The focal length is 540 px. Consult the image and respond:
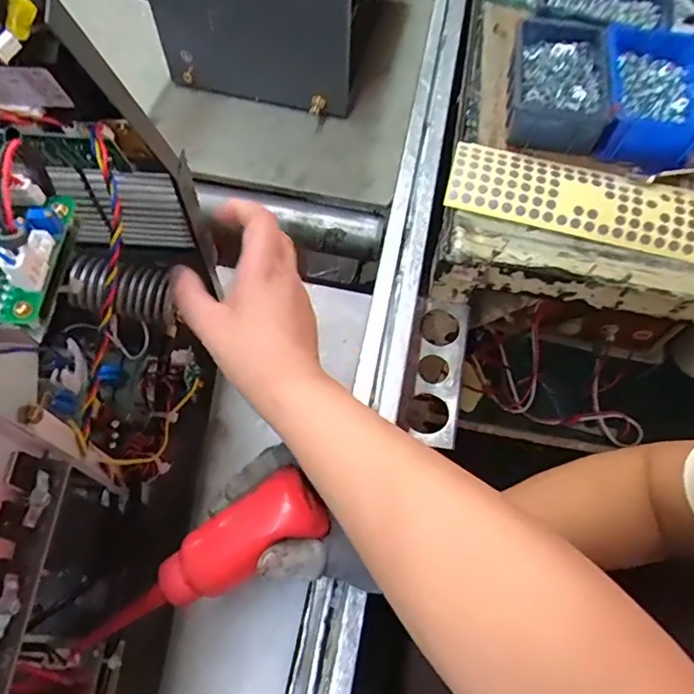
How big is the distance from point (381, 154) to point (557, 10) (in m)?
0.292

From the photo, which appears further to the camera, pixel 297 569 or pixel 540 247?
pixel 540 247

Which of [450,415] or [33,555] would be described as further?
[450,415]

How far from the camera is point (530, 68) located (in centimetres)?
58.2

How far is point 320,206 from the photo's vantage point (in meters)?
0.549

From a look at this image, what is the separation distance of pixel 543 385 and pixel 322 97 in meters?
0.575

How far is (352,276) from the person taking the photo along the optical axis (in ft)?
2.691

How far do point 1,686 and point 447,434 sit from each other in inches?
13.92

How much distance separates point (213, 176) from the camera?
0.543 meters

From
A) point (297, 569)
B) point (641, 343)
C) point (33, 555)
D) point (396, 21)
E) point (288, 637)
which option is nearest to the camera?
point (33, 555)

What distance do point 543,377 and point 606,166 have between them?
425mm

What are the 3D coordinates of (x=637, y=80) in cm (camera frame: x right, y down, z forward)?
(32.3, -29.5, 59.7)

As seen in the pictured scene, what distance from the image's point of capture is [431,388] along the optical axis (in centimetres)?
50.6

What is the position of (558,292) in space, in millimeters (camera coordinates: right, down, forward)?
(201, -51, 509)

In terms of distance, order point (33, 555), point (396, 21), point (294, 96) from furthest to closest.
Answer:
point (396, 21) → point (294, 96) → point (33, 555)

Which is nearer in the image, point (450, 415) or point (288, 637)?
point (288, 637)

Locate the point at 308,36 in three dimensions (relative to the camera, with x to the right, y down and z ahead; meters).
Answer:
(-0.037, -0.296, 0.514)

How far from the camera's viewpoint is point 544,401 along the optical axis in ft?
2.871

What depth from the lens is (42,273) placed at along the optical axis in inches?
7.99

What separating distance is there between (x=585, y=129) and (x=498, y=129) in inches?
3.36

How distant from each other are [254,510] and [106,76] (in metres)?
0.232

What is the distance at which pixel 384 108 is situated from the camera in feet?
1.978

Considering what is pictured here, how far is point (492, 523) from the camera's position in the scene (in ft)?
0.660
